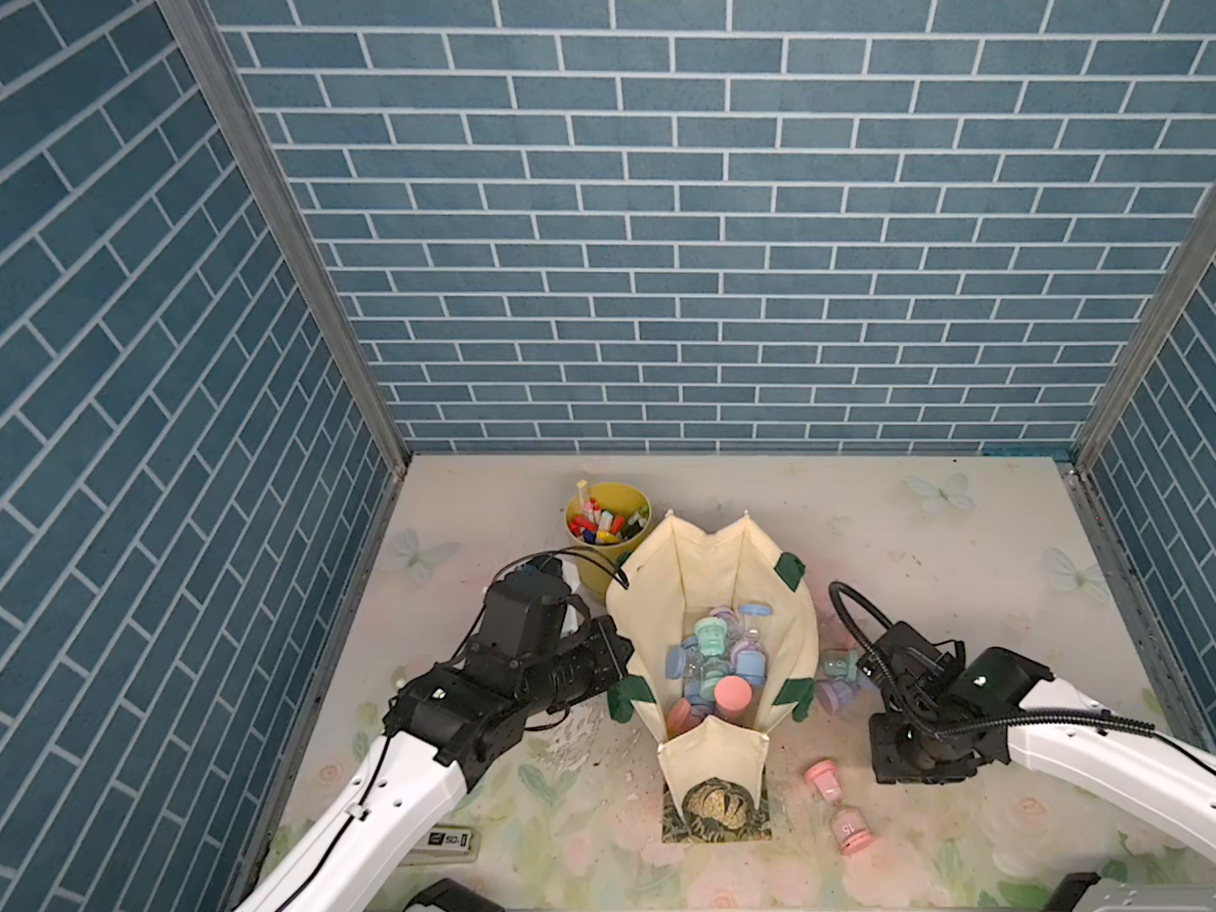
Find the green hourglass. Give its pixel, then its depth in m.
(711, 630), 0.928 m
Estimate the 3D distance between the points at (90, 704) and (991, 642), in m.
1.016
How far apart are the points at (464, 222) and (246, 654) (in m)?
0.607
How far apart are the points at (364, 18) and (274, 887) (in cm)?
84.1
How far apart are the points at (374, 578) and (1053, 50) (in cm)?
110.6
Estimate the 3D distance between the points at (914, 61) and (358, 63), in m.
0.623
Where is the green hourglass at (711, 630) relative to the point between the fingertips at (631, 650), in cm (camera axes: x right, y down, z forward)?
8.5, 0.2, 14.8
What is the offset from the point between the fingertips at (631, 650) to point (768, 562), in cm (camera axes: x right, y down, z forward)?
15.4, -9.0, 8.1
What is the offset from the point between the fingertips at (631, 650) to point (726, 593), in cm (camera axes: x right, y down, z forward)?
10.6, -4.0, 20.6
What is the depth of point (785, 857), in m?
0.826
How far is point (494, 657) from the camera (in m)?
0.574
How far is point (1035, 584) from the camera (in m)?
1.078
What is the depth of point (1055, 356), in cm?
112.1
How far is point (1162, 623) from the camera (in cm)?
107.5
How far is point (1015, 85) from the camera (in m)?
0.825
